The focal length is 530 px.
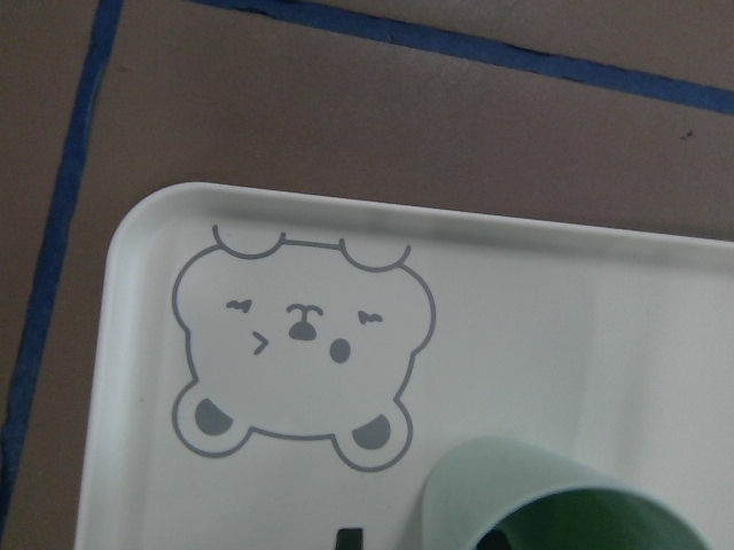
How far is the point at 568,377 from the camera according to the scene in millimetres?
212

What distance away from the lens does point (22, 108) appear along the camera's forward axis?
0.207 m

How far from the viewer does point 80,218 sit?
20.7 centimetres

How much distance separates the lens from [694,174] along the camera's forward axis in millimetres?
218

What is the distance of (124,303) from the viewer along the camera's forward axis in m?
0.200

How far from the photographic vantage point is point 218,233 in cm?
20.7

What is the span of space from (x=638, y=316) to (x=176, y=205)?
188mm

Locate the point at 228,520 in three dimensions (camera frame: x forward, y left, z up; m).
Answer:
(0.204, 0.054, -0.096)

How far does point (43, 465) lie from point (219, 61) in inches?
6.76

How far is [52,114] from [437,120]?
152mm

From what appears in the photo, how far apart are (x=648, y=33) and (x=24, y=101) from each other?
254mm

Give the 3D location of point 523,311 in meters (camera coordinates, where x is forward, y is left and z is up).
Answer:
(0.213, -0.062, -0.015)

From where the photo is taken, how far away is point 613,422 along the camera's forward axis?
0.698 feet

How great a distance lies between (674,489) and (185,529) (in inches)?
7.64

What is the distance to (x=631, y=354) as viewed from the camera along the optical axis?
0.701 ft

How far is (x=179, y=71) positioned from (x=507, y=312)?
0.531 feet

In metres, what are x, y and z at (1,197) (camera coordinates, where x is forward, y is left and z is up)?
(0.206, 0.143, 0.029)

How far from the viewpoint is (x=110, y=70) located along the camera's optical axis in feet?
0.686
